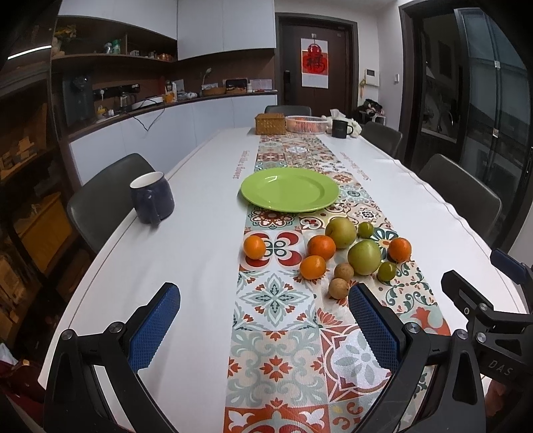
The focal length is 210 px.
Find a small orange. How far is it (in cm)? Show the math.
Pixel: (313, 265)
Endpoints: (312, 255), (312, 279)
Apparent size = 279 - 255 = 24 px
Real size ≈ 3.1 cm
Depth = focal length × real size / apparent size = 210 × 3.1 / 24 = 27.1 cm
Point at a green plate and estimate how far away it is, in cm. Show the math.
Pixel: (291, 190)
Endpoints: (240, 190), (338, 190)
Apparent size = 338 - 240 = 98 px
Real size ≈ 21.7 cm
Depth = focal length × real size / apparent size = 210 × 21.7 / 98 = 46.5 cm
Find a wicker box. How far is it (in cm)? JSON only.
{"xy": [269, 124], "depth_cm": 97.0}
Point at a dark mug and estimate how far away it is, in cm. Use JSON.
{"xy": [152, 197], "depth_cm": 34.6}
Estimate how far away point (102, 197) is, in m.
0.40
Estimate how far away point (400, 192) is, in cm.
47.6
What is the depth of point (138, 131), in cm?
102.1
